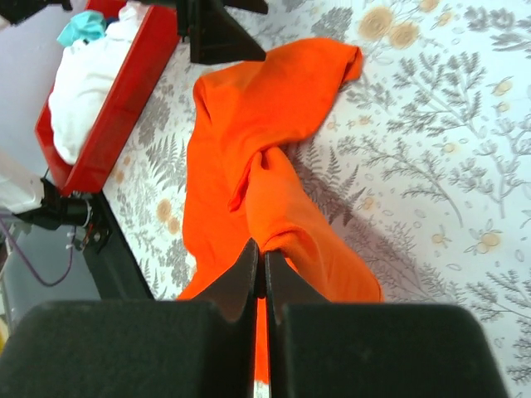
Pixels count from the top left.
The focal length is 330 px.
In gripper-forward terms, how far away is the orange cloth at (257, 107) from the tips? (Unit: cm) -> 29.6 centimeters
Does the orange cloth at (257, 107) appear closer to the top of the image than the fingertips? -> yes
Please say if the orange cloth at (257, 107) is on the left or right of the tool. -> left
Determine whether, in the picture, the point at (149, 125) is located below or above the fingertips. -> above
